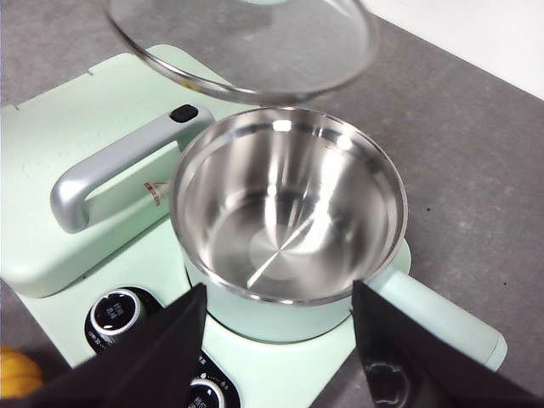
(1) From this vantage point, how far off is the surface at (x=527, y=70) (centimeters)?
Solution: 55.3
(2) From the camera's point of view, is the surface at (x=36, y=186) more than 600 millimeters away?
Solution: no
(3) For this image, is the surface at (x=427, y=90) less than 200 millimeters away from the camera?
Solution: no
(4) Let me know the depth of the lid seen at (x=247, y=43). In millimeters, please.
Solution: 585
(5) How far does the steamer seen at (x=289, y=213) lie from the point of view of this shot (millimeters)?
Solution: 326
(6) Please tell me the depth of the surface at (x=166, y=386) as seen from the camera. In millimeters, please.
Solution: 89
